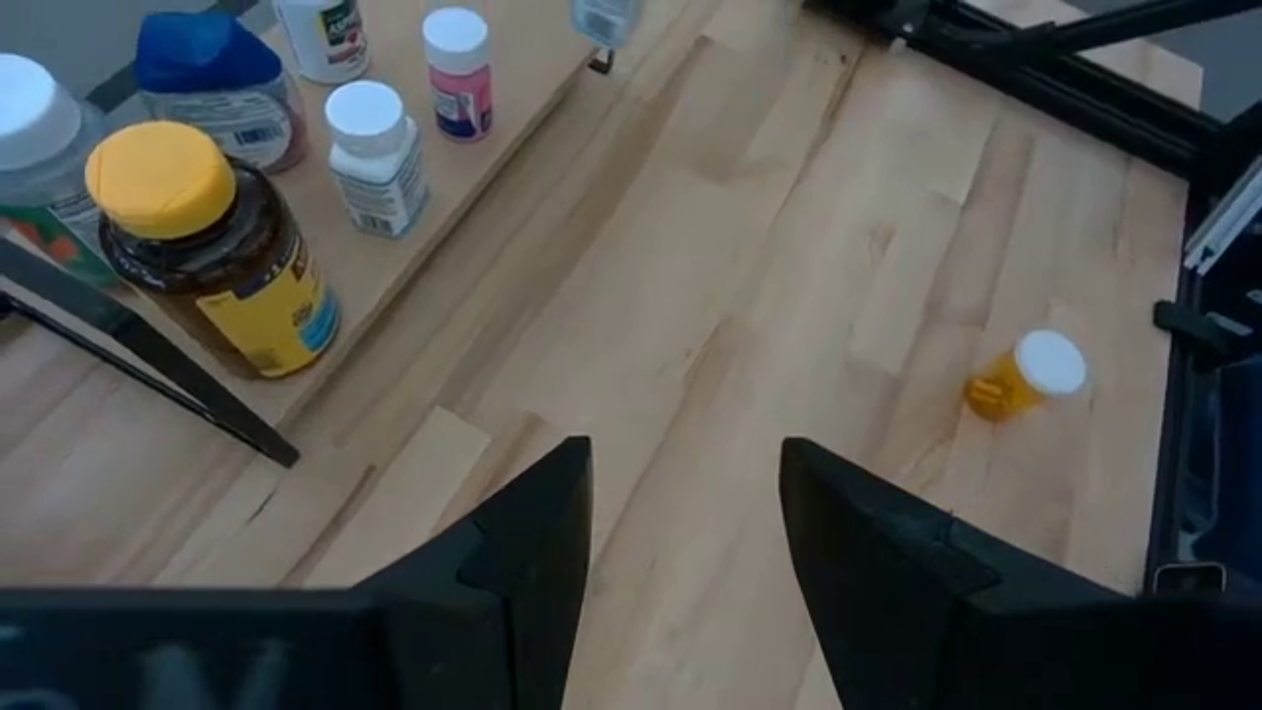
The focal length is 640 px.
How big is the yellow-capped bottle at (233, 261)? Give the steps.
Actual size ≈ 13.6 cm
Edge pixels: (100, 146), (328, 343)
Size in the image = √((328 - 100)² + (343 - 146)²) = 301 px
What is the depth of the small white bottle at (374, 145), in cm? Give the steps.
Actual size ≈ 8.7 cm
Edge pixels: (365, 82), (387, 234)
Size in the image = √((387 - 365)² + (234 - 82)²) = 154 px
Distance = focal length × actual size / size in the image = 640 × 8.7 / 154 = 36.2 cm
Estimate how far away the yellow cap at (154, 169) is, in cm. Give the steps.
Actual size ≈ 4.7 cm
Edge pixels: (133, 127), (186, 233)
Size in the image = √((186 - 133)² + (233 - 127)²) = 119 px
Distance = focal length × actual size / size in the image = 640 × 4.7 / 119 = 25.3 cm
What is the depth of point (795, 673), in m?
0.37
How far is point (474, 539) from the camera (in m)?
0.07
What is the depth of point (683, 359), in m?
0.45
